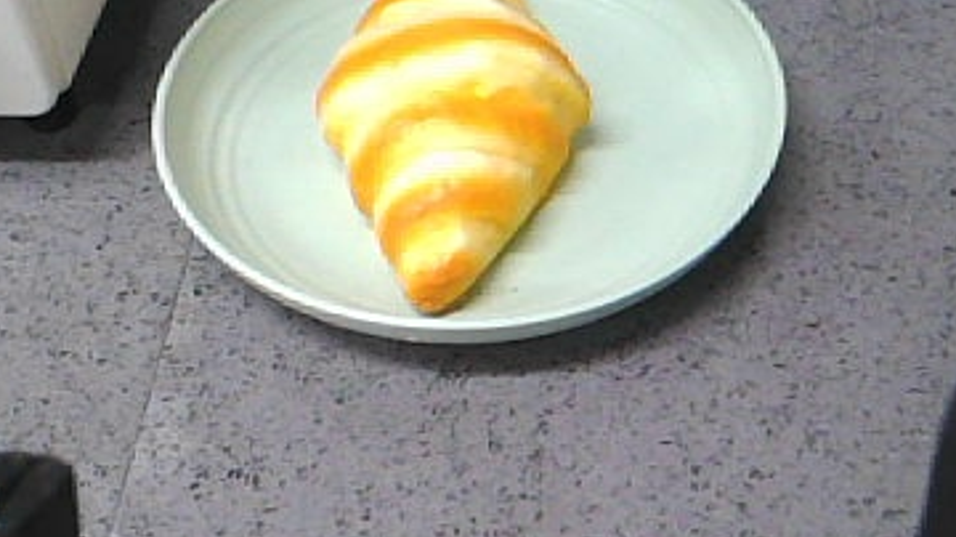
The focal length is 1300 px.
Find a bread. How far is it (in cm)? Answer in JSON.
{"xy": [455, 105], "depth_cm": 37.9}
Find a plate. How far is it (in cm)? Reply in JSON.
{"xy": [678, 150], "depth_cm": 41.6}
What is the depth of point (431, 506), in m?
0.337
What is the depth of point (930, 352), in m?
0.363
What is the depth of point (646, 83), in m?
0.440
